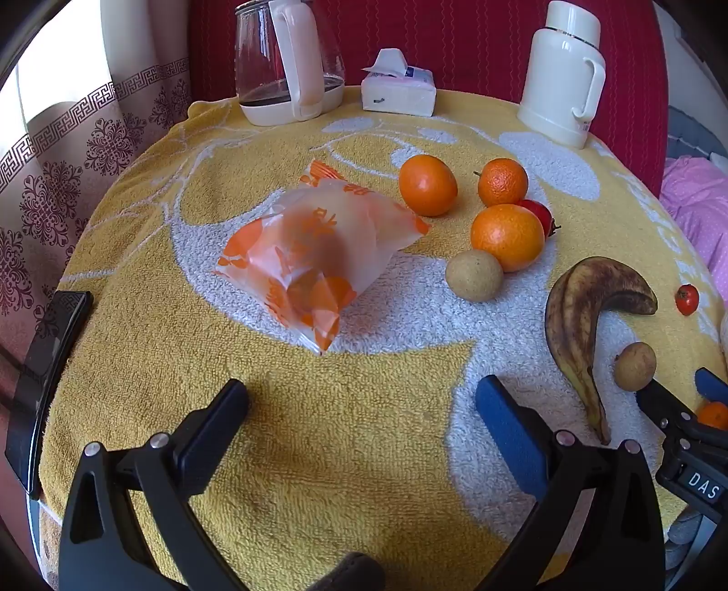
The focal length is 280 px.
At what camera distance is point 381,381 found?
4.38 inches

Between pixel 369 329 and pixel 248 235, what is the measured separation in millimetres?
67

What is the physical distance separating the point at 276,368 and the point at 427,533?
0.09 m

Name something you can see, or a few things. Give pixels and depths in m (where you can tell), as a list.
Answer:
- brown round fruit (474, 275): 0.119 m
- badly spotted banana (587, 318): 0.099 m
- printed bag (309, 254): 0.100 m
- kettle (282, 63)
- towel (181, 387): 0.107 m
- red fruit (541, 213)

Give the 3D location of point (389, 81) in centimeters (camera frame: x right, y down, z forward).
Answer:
(3.4, -26.5, 26.1)

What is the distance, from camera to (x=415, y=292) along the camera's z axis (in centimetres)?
13.7

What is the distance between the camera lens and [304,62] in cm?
19.9

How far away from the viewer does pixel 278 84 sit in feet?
0.83

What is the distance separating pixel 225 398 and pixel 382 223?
3.66 inches

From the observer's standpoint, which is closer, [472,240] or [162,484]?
[162,484]

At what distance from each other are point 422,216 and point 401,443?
13.3 cm

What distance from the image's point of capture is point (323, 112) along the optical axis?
297 mm

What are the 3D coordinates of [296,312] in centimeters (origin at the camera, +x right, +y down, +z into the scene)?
(-2.4, 0.4, 10.3)

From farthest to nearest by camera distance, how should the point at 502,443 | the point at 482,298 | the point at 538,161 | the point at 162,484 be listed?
the point at 538,161 > the point at 482,298 > the point at 502,443 > the point at 162,484

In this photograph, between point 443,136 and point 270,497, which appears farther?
point 443,136

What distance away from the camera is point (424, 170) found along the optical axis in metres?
0.15

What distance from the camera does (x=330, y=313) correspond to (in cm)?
10.3

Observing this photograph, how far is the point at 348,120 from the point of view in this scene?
0.28 metres
